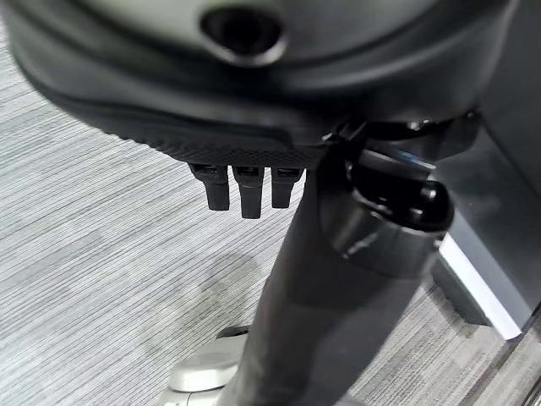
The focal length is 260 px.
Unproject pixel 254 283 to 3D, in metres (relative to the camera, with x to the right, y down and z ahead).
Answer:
(-0.065, 0.154, 0.554)

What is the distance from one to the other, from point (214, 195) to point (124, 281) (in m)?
0.445

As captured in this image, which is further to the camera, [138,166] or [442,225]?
[138,166]

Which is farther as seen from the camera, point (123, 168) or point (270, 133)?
point (123, 168)

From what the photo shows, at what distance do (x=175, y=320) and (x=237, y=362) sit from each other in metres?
0.294

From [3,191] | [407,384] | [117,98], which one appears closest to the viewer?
[117,98]

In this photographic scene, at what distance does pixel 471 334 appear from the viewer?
0.651m

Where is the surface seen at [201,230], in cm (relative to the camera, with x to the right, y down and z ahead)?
(-17.5, 3.8, 54.3)

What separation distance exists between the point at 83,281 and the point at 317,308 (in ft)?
1.803

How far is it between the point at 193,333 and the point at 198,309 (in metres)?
0.046

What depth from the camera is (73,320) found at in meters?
0.458

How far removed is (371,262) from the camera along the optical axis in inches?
2.95

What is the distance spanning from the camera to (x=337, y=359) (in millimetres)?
94

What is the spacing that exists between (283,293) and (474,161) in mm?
703

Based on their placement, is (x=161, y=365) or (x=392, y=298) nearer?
(x=392, y=298)

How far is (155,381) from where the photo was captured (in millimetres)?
471

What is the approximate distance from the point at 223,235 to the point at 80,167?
0.309 m

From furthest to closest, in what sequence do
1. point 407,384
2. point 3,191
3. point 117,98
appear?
point 407,384 → point 3,191 → point 117,98

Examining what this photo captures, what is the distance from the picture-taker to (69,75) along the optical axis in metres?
0.053

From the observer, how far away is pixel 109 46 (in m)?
0.048

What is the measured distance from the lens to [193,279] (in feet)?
1.712

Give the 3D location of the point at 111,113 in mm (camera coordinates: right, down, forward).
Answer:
(-41, -23, 60)

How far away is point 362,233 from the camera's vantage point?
7.3 centimetres
